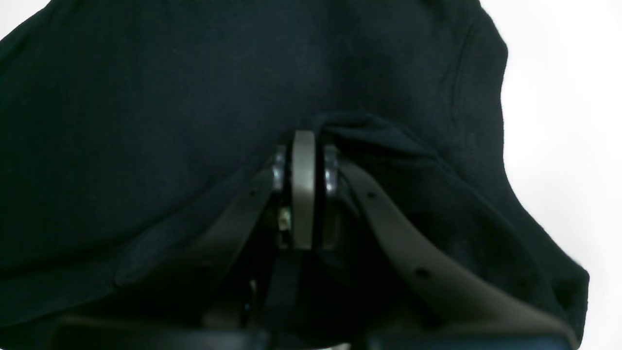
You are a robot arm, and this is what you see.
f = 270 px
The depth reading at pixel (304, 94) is 0.170 meters.
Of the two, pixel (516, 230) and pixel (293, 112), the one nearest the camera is pixel (516, 230).
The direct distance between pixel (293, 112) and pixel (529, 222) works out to 0.146 meters.
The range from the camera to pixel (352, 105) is 0.163 meters.
